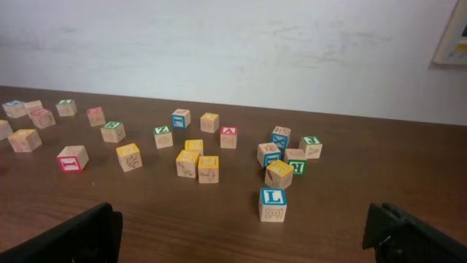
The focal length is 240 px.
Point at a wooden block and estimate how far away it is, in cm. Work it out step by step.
Pixel: (128, 153)
Edge pixels: (126, 145), (132, 169)
Span in pixels = √((132 − 126)² + (169 − 145)²) = 25 px
Physical span ≈ 4.0 cm
Depth = focal length × physical span ÷ span in pixels = 240 × 4.0 ÷ 25 = 38.4 cm
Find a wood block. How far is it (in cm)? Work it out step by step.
Pixel: (208, 164)
Edge pixels: (208, 156), (208, 183)
Span in pixels = 183 − 156 = 27 px
Physical span ≈ 4.0 cm
Depth = focal length × physical span ÷ span in pixels = 240 × 4.0 ÷ 27 = 35.6 cm
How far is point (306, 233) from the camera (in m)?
0.291
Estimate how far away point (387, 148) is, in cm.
46.8
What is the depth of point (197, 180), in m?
0.372
